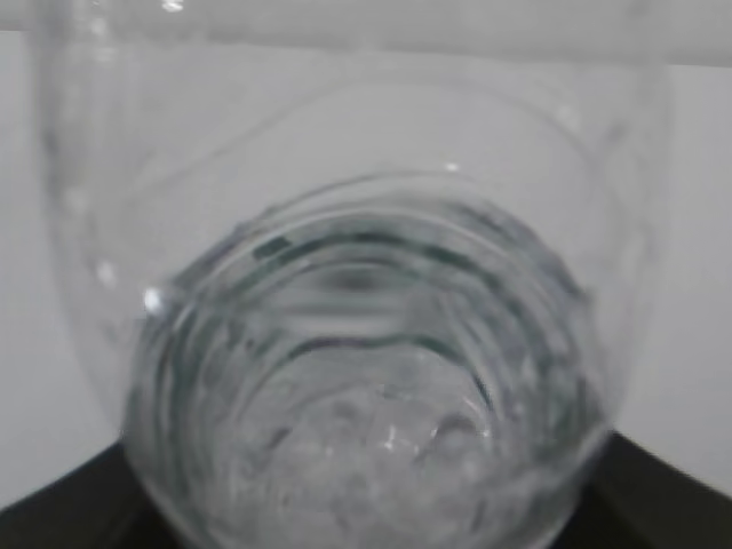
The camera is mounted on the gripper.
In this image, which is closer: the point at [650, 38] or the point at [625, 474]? the point at [625, 474]
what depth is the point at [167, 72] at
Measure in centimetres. around 43.3 centimeters
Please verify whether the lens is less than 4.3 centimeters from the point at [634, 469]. no
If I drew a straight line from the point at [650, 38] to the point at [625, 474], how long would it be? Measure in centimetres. around 40.1 centimeters
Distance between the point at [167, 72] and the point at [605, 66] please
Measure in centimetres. around 31.9 centimeters
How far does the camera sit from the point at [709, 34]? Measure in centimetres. around 37.9 centimeters
